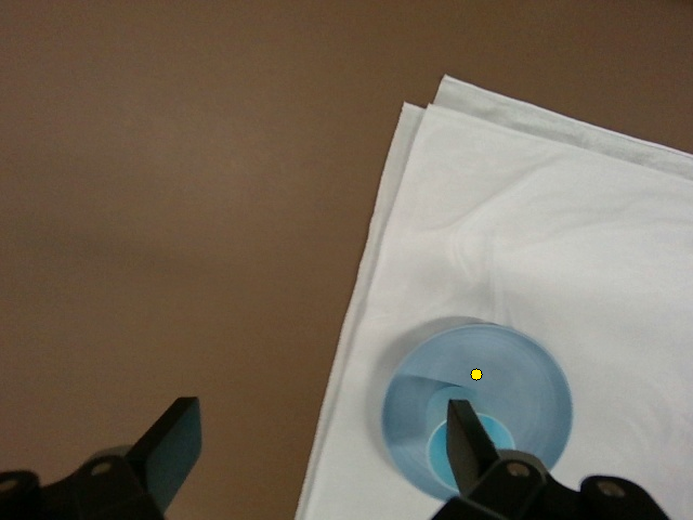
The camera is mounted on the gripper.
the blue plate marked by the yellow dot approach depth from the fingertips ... 272 millimeters.
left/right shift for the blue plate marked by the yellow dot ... Right: 144 millimeters.
